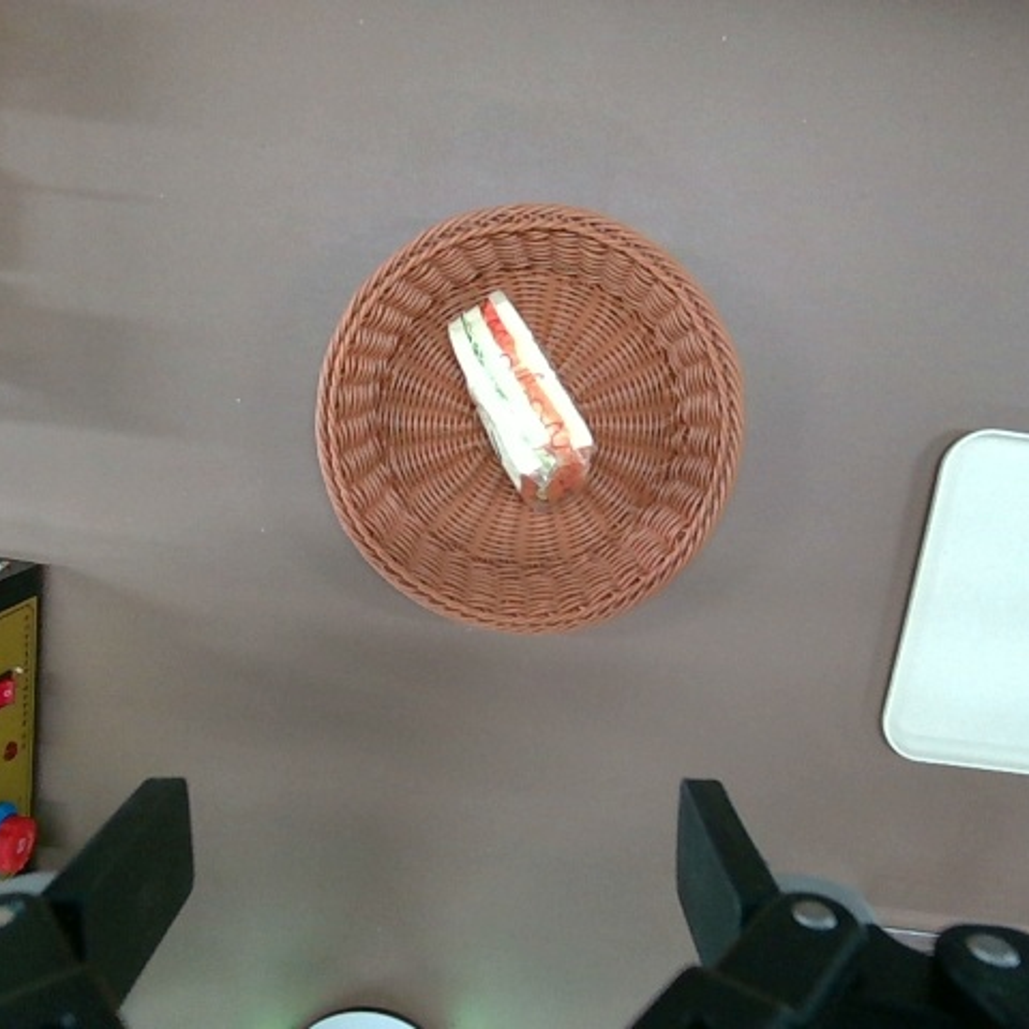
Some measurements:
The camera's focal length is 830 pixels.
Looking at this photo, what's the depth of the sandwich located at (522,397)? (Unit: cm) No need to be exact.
It's about 52cm away.

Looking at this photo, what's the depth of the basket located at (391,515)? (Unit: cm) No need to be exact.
It's about 62cm away.

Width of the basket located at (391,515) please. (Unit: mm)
Somewhere near 294mm.

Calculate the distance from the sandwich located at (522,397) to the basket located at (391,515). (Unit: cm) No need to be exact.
~15cm

